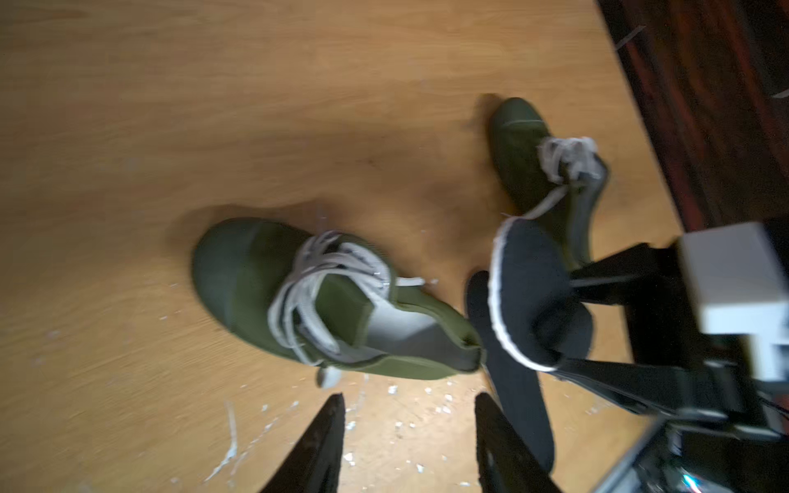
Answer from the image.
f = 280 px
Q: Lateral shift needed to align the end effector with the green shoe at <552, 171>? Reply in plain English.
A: From here, 167 mm to the right.
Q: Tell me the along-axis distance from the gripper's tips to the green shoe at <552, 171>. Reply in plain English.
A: About 247 mm, forward only.
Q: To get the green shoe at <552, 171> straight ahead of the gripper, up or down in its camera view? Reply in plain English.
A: Needs to go up.
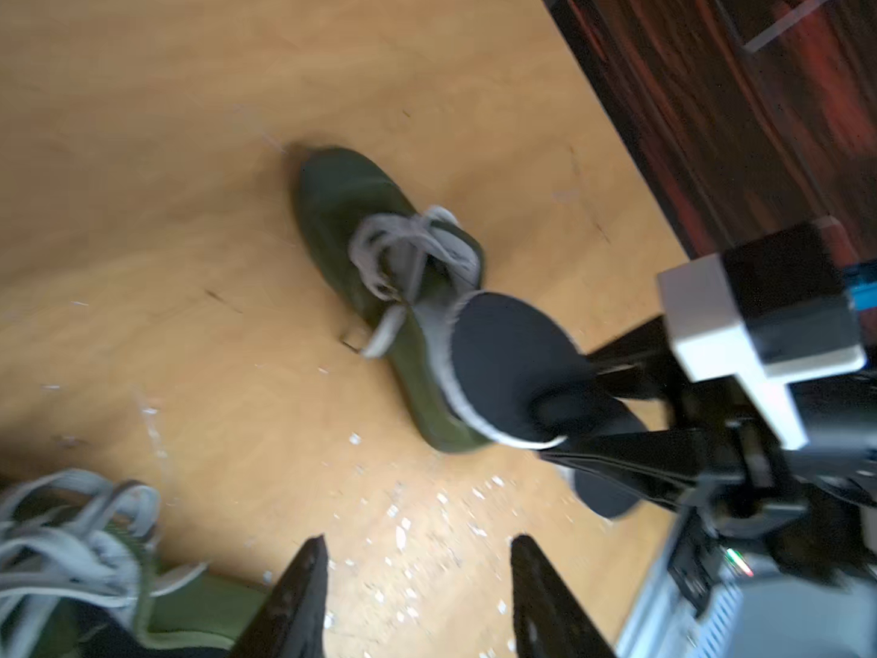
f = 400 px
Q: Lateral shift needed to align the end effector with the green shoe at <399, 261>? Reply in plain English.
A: From here, 5 mm to the left.
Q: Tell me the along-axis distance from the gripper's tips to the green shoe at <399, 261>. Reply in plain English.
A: About 202 mm, forward only.
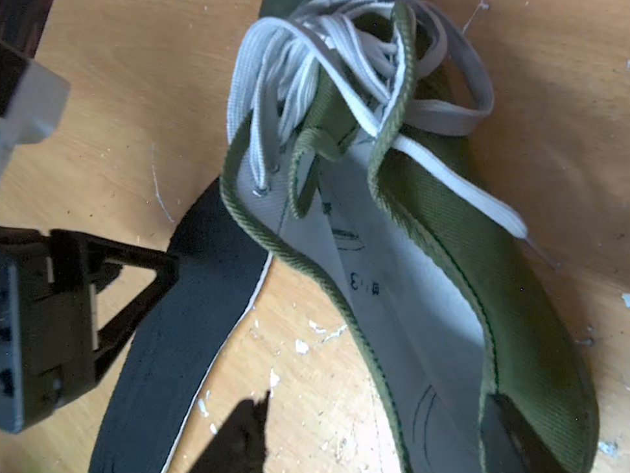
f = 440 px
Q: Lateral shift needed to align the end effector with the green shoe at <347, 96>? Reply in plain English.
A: From here, 5 mm to the left.
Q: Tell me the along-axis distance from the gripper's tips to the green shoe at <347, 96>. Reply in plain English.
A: About 73 mm, forward only.
